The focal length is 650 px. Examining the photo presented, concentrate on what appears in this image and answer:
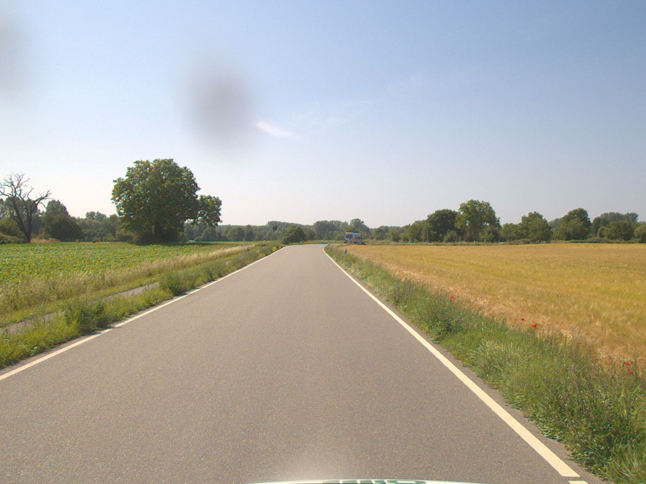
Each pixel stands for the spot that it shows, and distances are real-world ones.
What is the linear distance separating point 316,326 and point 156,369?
13.7 ft

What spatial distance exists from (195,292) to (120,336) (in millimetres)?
8929

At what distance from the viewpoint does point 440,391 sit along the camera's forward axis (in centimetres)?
674

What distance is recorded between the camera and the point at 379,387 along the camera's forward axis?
22.6 ft

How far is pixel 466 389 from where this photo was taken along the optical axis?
6893 mm

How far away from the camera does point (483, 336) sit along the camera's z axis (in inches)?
334

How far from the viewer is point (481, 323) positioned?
9.65 metres

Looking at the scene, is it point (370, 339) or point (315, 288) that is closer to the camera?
point (370, 339)

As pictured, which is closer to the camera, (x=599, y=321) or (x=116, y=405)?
(x=116, y=405)

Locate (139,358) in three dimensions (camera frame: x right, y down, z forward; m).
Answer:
(-2.42, 1.47, 8.69)

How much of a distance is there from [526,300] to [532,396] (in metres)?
12.0

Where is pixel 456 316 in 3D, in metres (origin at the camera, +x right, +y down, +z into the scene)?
(2.03, 1.07, 9.83)

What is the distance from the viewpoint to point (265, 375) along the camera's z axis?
24.4ft

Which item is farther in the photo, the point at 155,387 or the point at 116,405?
the point at 155,387

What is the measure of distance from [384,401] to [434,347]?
344cm

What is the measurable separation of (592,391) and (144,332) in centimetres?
825

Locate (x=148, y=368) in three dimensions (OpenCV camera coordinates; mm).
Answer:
(-2128, 1468, 8021)

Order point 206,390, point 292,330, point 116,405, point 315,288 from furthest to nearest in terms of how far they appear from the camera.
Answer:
point 315,288 → point 292,330 → point 206,390 → point 116,405

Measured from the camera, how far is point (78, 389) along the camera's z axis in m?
6.96

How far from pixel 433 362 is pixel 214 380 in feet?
9.30

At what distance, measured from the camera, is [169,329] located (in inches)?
454

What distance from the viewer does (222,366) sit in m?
7.98

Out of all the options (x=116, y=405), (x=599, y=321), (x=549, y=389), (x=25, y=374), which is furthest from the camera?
(x=599, y=321)
